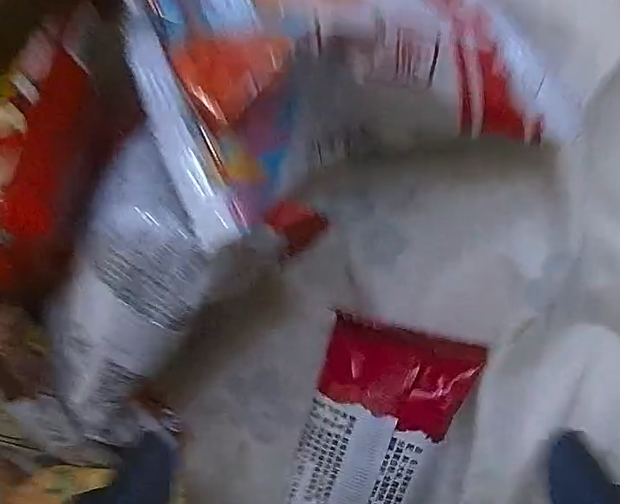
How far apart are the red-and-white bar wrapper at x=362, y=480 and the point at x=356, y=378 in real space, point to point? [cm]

2.9 cm

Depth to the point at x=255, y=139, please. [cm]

11.4 cm

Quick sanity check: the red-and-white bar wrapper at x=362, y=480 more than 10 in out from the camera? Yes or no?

No

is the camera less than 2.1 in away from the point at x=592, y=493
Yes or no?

No

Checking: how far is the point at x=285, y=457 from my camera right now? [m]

0.148 m

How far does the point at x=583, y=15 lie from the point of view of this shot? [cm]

13.5 cm

